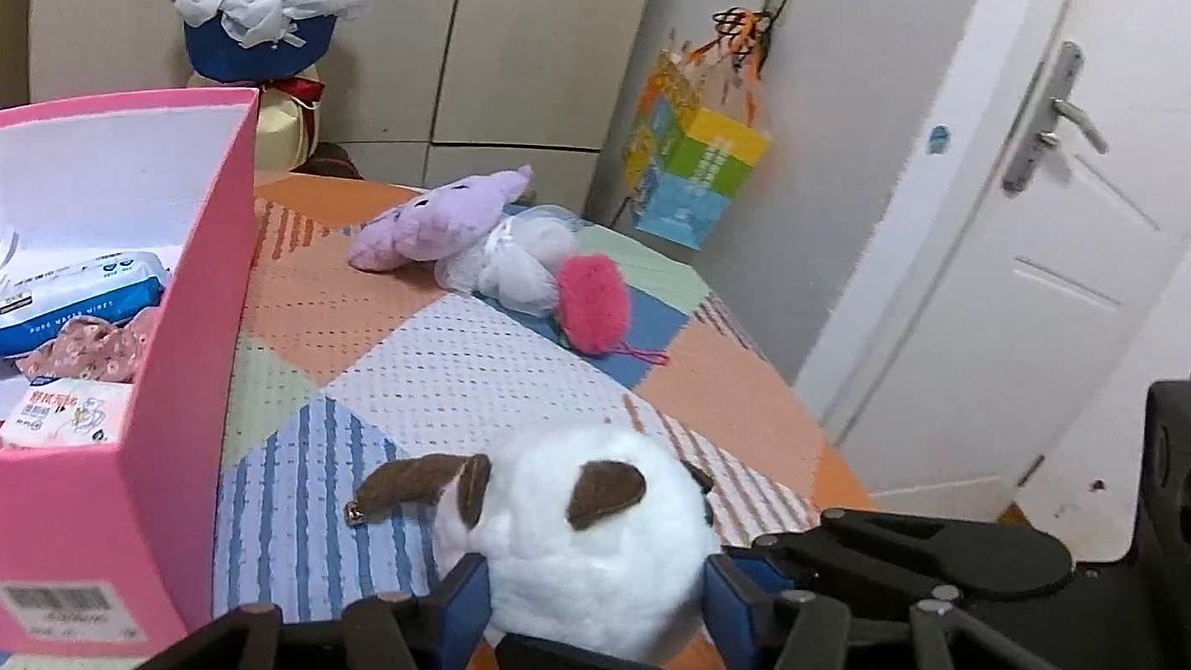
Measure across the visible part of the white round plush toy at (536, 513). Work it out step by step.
Real size ≈ 5.4 cm
Endpoints: (511, 632), (555, 425)
Apparent size = √((555 - 511)² + (632 - 425)²) = 212 px
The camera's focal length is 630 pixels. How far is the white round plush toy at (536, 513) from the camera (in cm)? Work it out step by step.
Depth = focal length × real size / apparent size = 630 × 5.4 / 212 = 16.0 cm
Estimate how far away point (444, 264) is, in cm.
36.8
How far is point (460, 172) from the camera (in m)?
1.081
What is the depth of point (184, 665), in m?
0.072
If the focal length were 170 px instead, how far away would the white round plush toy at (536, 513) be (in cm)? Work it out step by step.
Depth = focal length × real size / apparent size = 170 × 5.4 / 212 = 4.3 cm
